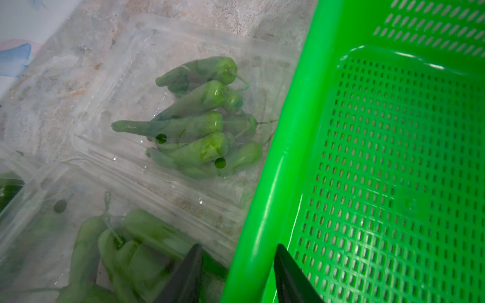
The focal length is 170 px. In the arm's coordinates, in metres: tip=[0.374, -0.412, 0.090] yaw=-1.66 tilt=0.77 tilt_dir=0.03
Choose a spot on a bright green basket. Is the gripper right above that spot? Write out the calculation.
Bright green basket: at (264, 209)
Spot straight below the gripper: (238, 250)
Error right in the picture: about 0.014 m
Error up in the picture: about 0.020 m
Picture right, in the arm's axes = (cos(yaw), sin(yaw)) = (cos(-1.66), sin(-1.66)) = (-0.089, -0.996)
Picture up, in the arm's axes = (-sin(yaw), cos(yaw)) = (0.996, -0.089)
Move = error right * picture right + error up * picture up = 0.014 * (-0.089, -0.996) + 0.020 * (0.996, -0.089) = (0.019, -0.016) m
New position = tip + move = (0.374, -0.412) + (0.019, -0.016) = (0.393, -0.428) m
Length of the move = sqrt(0.019^2 + (-0.016)^2) = 0.025 m
Lined up (within 0.02 m)? 0.025 >= 0.02, so no
